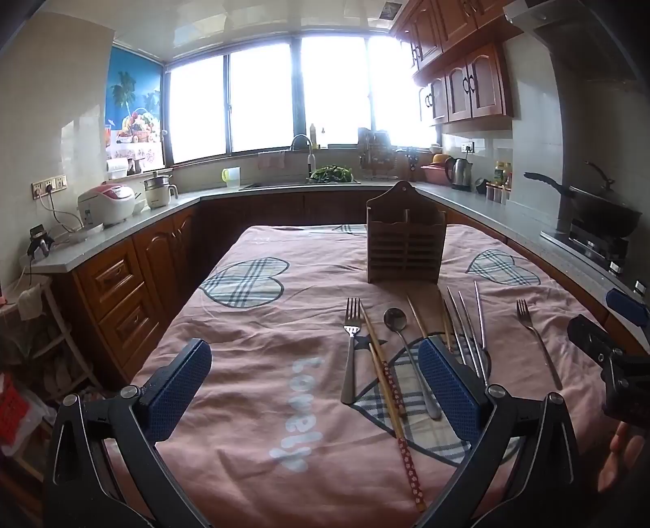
- What is the depth value of the surface at (365, 456), in cm? A rough figure will do. Just the number.
= 16
- I want to know how far the surface at (422, 93) is from the camera. (Unit: cm) A rough figure will do. Just the number.
= 151
- What's the depth to the surface at (496, 283), in cm? A rough figure will do. Just the number.
= 40
- Checking: how far is the surface at (128, 246) from my camera right now, in cm? A rough figure will do. Just the number.
= 85
- Work out how far the surface at (328, 278) is from the camera's viewpoint. (Unit: cm) A rough figure will do. Just the number.
= 47
